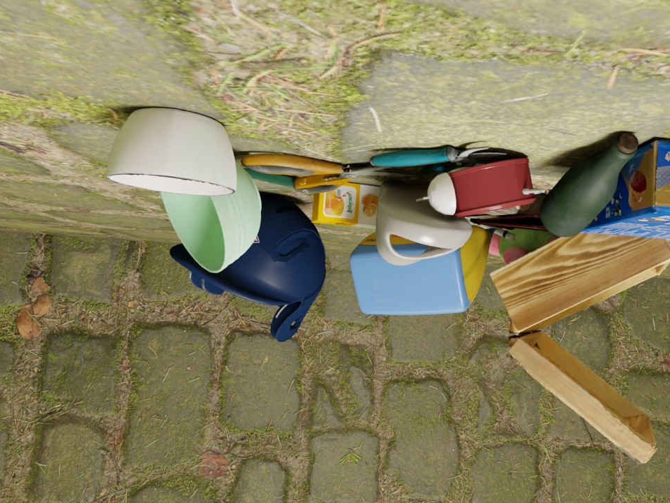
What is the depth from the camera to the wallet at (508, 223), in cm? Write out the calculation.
Edges: (470, 219), (542, 222)
Physical size parallel to the image plane ≈ 10.1 cm
Size in pixels = sqrt((542 - 470)^2 + (222 - 219)^2) = 72 px
Focal length ≈ 640 px
Distance from the camera = focal length * physical size / size in pixels = 640 * 10.1 / 72 = 89.8 cm
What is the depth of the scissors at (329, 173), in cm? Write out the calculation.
Edges: (242, 156), (417, 180)
Physical size parallel to the image plane ≈ 21.7 cm
Size in pixels = sqrt((417 - 242)^2 + (180 - 156)^2) = 177 px
Distance from the camera = focal length * physical size / size in pixels = 640 * 21.7 / 177 = 78.5 cm
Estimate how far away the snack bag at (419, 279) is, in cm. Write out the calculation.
Edges: (352, 277), (485, 269)
Physical size parallel to the image plane ≈ 19.2 cm
Size in pixels = sqrt((485 - 352)^2 + (277 - 269)^2) = 133 px
Distance from the camera = focal length * physical size / size in pixels = 640 * 19.2 / 133 = 92.4 cm
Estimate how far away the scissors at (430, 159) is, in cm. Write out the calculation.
Edges: (370, 165), (508, 153)
Physical size parallel to the image plane ≈ 14.8 cm
Size in pixels = sqrt((508 - 370)^2 + (165 - 153)^2) = 139 px
Distance from the camera = focal length * physical size / size in pixels = 640 * 14.8 / 139 = 68.1 cm
